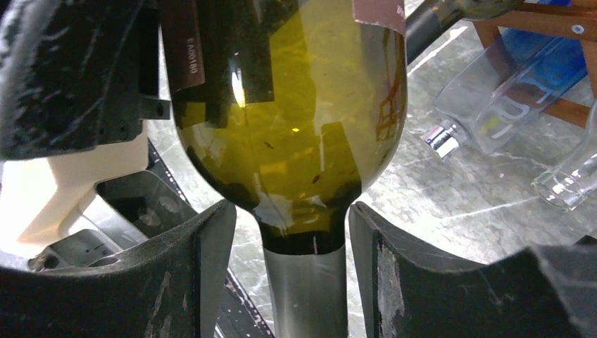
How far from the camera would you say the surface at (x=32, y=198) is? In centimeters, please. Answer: Maybe 8.9 cm.
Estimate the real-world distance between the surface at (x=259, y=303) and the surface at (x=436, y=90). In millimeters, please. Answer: 358 mm or so.
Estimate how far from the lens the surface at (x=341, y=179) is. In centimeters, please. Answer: About 8.7 cm.
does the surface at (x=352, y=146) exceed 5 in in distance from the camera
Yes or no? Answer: no
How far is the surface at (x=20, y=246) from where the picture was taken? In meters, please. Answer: The surface at (x=20, y=246) sits about 0.094 m away.
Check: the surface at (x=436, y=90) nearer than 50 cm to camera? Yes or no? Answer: yes
